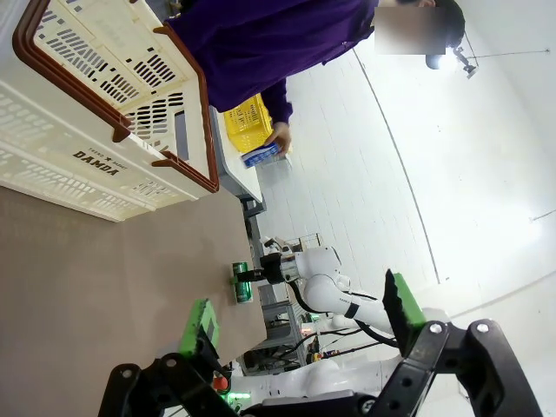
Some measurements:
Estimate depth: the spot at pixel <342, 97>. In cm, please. 451.3cm.
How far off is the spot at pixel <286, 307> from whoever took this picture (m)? 2.769m.
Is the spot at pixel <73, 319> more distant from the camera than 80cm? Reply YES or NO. NO.
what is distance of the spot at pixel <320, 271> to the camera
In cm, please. 93.1cm.
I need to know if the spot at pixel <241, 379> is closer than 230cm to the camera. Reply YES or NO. YES.
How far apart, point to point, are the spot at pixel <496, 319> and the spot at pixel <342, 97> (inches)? 157.8in.
